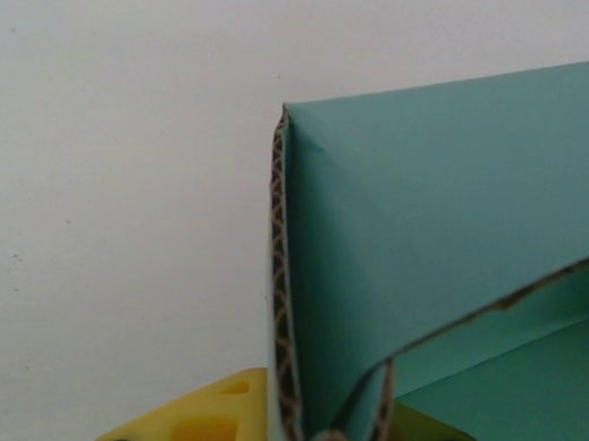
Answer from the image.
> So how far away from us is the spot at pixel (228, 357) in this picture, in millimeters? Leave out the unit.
201
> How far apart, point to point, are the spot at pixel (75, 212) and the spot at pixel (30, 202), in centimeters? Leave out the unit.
2.2
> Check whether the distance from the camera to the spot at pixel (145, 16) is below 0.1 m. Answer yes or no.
No
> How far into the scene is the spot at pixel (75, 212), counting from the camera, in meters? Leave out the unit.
0.212
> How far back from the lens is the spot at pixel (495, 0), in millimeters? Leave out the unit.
386
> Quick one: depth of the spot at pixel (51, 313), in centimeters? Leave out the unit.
18.9
